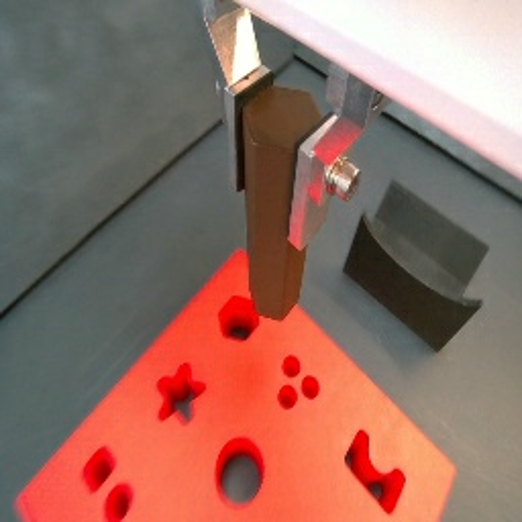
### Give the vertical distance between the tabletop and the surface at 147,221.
Roughly 0 cm

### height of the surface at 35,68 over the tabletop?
Roughly 12 cm

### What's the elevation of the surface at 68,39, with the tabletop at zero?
Roughly 12 cm

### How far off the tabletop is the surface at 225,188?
Roughly 0 cm

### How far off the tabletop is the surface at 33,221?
Roughly 4 cm

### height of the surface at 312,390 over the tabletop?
Roughly 3 cm

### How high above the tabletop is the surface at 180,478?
Roughly 5 cm

